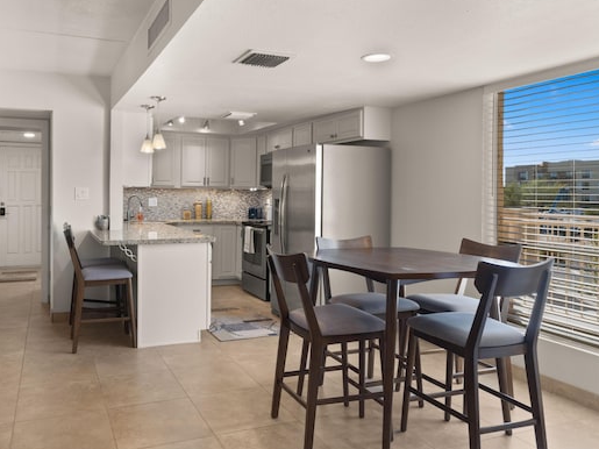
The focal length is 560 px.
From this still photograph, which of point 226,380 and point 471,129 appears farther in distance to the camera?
point 471,129

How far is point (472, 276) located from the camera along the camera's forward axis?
8.09ft

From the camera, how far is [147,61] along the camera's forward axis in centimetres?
362

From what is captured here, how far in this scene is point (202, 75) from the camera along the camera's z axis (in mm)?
3888

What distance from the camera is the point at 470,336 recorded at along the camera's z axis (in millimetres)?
2355

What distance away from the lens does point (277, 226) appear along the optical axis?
575 centimetres

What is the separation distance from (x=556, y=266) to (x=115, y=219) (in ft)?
12.8

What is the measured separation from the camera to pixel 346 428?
2865 mm

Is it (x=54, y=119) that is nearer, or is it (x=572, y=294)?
(x=572, y=294)

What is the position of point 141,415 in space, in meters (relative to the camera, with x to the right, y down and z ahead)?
(-0.86, 1.04, 2.99)

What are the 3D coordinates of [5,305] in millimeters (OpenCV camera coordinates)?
(-3213, 883, 6033)

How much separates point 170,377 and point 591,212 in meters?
2.84

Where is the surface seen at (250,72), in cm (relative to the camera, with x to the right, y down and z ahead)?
(-33, -103, 381)

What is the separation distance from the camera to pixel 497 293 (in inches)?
89.4

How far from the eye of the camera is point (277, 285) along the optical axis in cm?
291

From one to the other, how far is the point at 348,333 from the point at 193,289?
2285mm

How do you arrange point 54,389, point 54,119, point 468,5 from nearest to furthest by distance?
point 468,5 → point 54,389 → point 54,119

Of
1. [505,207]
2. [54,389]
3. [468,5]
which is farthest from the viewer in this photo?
[505,207]

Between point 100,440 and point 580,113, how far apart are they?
10.7 feet

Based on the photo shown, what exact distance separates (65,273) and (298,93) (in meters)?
2.80

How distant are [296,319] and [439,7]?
5.33 ft

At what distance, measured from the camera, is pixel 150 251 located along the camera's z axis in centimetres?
440

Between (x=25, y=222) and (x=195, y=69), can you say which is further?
(x=25, y=222)
